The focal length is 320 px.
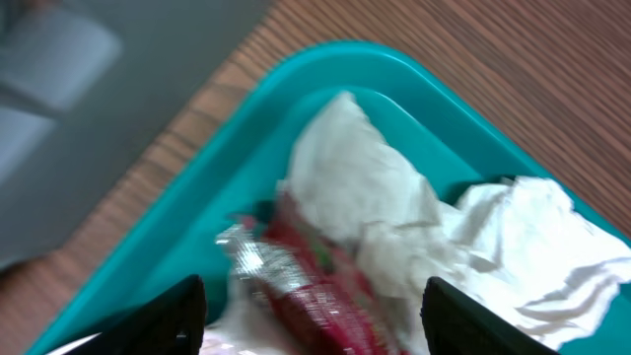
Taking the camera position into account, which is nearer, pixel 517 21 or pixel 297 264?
pixel 297 264

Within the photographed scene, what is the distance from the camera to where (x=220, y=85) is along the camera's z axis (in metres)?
0.153

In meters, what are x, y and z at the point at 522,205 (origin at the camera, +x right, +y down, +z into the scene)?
(0.085, 0.012, 0.128)

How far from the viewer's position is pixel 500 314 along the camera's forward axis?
0.403 feet

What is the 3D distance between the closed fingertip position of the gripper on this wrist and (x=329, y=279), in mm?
32

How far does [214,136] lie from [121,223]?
0.066 m

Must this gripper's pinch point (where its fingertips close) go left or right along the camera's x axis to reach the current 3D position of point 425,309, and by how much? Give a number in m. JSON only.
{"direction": "right", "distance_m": 0.033}

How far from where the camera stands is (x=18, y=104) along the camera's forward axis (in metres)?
0.086

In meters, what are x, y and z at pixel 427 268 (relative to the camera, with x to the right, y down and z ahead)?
(0.046, 0.037, 0.127)

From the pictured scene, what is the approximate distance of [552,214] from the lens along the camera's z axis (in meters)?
0.128

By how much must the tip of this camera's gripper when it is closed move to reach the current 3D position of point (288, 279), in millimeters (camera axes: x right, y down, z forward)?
(-10, 7, 34)

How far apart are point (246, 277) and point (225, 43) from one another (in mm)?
102

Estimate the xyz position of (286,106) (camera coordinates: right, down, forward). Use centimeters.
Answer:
(-1.2, -3.1, 14.4)

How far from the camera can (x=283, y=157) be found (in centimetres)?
14.8

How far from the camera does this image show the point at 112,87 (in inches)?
4.13

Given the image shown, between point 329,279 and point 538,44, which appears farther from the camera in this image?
point 538,44

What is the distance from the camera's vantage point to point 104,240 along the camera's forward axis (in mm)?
150

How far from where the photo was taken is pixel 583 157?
153 mm

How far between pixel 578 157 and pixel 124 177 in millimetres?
218

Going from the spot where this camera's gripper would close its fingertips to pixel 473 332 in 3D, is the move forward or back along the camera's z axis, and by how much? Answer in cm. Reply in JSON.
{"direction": "back", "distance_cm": 2.9}

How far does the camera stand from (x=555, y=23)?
6.11 inches

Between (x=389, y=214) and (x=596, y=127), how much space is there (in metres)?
0.115

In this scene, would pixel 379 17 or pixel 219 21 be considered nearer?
pixel 219 21

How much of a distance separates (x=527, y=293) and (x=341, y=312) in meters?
0.074

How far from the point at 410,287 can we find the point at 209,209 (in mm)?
93
